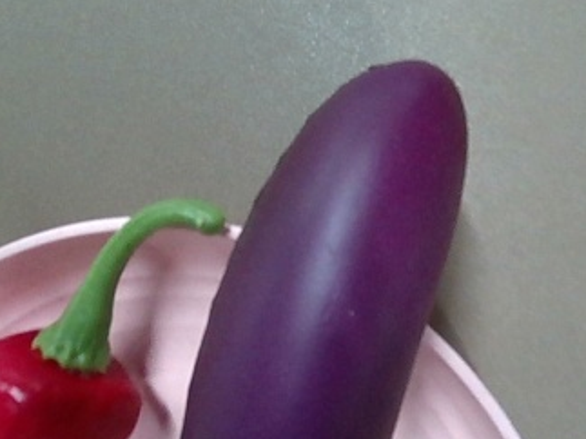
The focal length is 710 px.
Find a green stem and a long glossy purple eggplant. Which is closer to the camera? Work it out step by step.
Green stem: pixel (95, 309), depth ≈ 16.2 cm
Long glossy purple eggplant: pixel (318, 369), depth ≈ 10.7 cm
Compare the depths: 10.7 < 16.2
Closer: long glossy purple eggplant
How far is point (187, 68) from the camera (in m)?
0.196
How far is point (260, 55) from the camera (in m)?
0.193
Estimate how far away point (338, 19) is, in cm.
19.0
